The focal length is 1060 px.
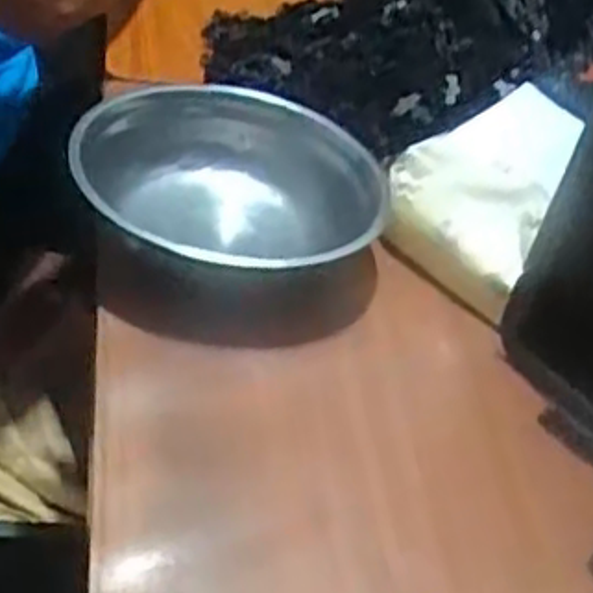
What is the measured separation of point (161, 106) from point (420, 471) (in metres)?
0.331

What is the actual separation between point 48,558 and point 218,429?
371 millimetres

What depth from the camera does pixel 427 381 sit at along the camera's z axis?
668mm

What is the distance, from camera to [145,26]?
1015mm

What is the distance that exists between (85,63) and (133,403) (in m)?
0.584

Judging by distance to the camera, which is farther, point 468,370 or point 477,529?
point 468,370

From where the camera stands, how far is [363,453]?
598 mm

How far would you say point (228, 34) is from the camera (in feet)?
3.304

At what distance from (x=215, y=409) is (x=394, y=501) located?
0.360 feet

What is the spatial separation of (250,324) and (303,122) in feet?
0.493

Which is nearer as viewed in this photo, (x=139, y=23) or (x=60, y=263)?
(x=139, y=23)

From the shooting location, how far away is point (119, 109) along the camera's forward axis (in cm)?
73.8

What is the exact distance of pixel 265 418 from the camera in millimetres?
596

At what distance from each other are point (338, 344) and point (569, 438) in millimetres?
148

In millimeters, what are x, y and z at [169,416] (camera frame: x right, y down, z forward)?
(-70, 66, 576)

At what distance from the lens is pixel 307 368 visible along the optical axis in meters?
0.644

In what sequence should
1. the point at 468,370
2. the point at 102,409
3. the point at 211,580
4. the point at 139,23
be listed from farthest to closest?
the point at 139,23 → the point at 468,370 → the point at 102,409 → the point at 211,580

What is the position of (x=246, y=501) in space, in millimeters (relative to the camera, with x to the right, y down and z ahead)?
(-26, 106, 547)

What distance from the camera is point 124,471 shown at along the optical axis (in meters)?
0.541

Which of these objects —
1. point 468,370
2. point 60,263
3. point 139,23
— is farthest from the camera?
point 60,263

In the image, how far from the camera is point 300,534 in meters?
0.538

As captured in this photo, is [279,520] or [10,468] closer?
[279,520]

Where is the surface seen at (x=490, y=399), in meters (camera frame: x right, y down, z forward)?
(0.118, 0.064, 0.662)
